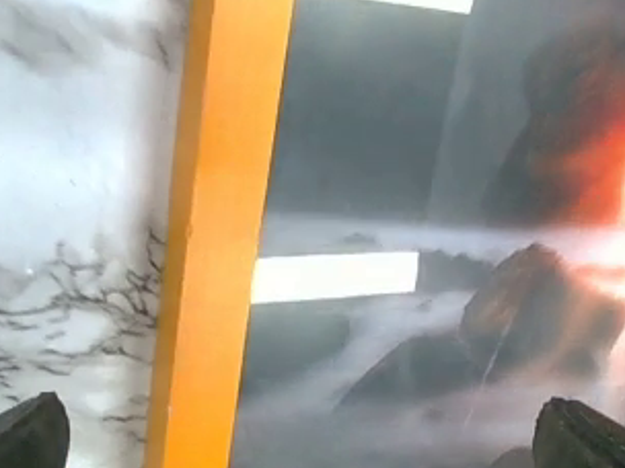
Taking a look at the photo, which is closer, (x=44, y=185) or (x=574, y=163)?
(x=44, y=185)

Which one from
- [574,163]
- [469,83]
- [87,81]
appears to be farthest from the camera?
[574,163]

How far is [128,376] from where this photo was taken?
0.238 meters

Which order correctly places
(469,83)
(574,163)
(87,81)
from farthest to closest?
(574,163), (469,83), (87,81)

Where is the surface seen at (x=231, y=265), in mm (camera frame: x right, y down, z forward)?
(-22, 9, 226)

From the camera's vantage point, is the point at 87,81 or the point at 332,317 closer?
the point at 87,81

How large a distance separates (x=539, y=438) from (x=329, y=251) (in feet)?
0.385

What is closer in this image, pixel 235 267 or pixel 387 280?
pixel 235 267

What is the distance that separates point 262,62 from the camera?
21.6 cm

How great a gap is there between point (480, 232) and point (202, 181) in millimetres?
100

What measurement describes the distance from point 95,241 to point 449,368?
0.129 m

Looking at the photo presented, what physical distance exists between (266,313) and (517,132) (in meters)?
0.100

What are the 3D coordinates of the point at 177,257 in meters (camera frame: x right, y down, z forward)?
(-0.037, 0.007, 0.224)

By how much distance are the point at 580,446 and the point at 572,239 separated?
0.177m

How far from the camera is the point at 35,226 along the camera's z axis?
0.711ft

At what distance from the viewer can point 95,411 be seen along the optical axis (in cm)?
23.6

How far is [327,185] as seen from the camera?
0.245 metres

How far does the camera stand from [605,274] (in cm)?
29.5

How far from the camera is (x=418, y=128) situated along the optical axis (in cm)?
24.9

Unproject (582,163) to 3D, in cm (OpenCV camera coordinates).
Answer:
(9.3, -2.4, 27.8)

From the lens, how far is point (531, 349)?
291 millimetres

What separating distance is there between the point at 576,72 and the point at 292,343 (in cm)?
12.9

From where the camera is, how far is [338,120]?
24.0 cm
